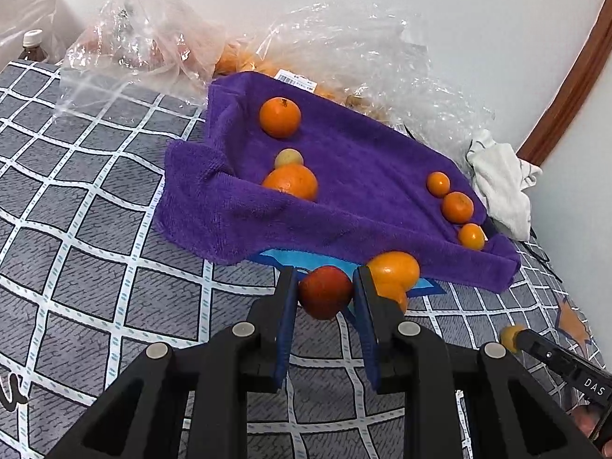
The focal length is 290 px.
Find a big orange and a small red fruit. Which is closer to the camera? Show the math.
Big orange: pixel (294, 180), depth ≈ 18.3 cm
Small red fruit: pixel (325, 291), depth ≈ 10.7 cm
Compare the depths: 10.7 < 18.3
Closer: small red fruit
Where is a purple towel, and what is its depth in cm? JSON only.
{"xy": [374, 205], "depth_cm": 27.4}
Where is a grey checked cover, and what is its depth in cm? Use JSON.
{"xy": [92, 302], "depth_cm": 9.7}
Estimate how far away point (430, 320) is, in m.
0.202
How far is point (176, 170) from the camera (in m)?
0.147
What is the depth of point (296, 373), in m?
0.127
